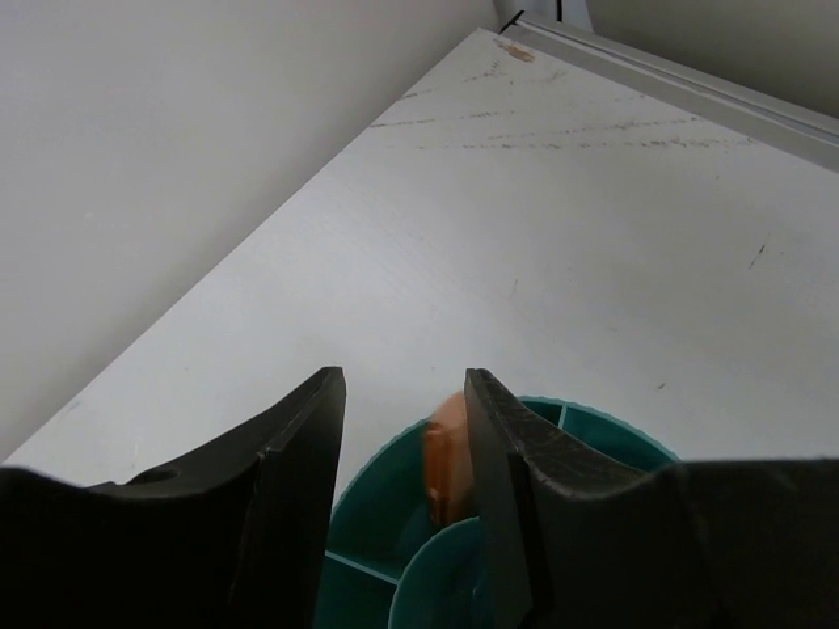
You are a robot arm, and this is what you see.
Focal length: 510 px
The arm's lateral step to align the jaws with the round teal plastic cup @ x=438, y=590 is 11mm to the right.
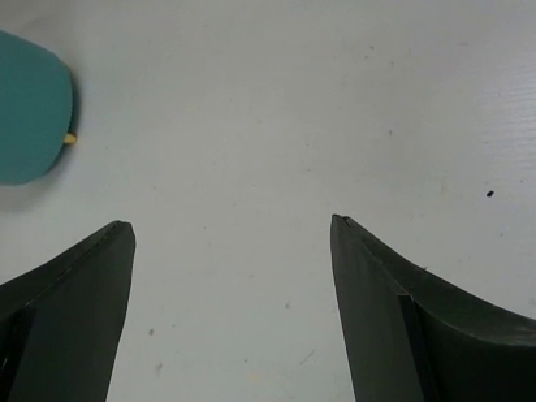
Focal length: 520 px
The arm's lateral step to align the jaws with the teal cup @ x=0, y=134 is 205mm to the left.
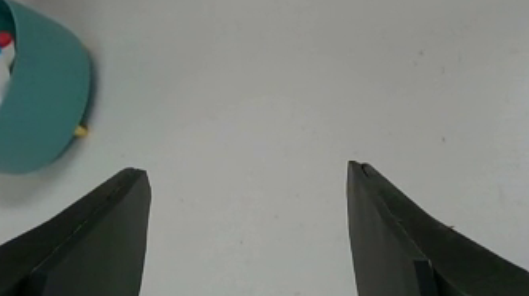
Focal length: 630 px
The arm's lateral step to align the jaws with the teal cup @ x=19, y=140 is 187mm to the left.
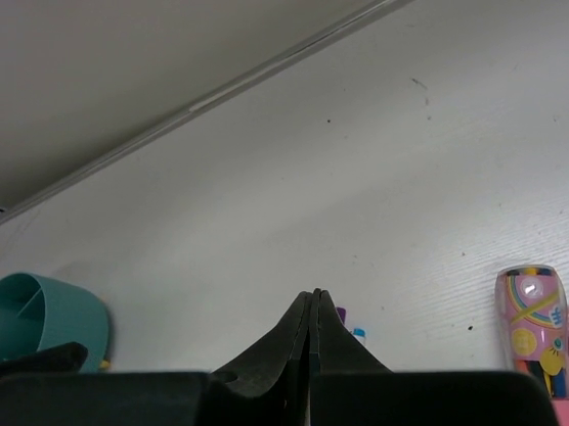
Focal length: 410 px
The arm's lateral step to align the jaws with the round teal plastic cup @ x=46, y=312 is 287mm to the left.
